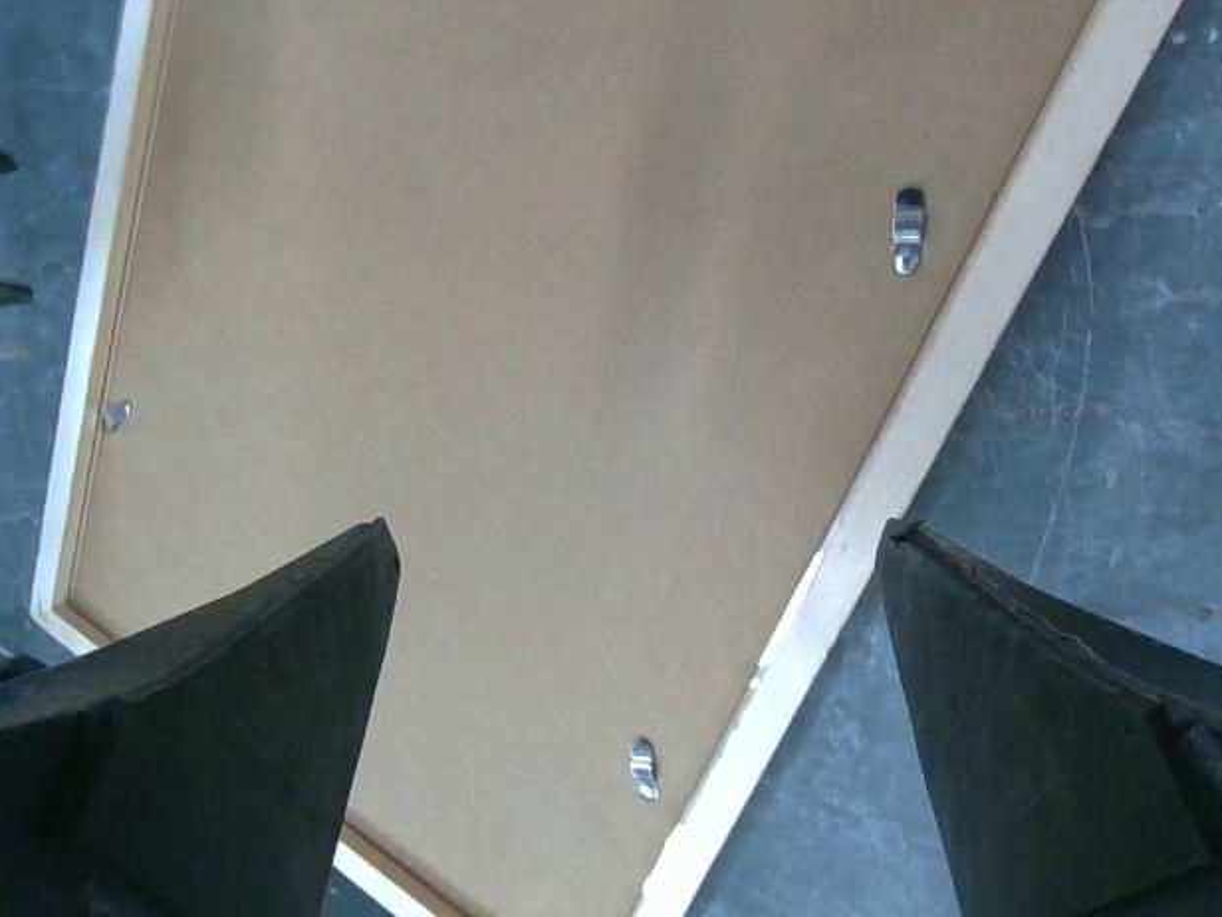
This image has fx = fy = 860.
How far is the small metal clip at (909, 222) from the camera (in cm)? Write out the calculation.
Physical size ≈ 2.4 cm
Opposite edges: (909, 187), (909, 274)
Apparent size = 274 - 187 = 87 px
Distance = focal length * physical size / apparent size = 860 * 2.4 / 87 = 23.7 cm
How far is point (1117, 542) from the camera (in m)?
0.234
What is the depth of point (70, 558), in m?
0.406
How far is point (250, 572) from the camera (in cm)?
37.1
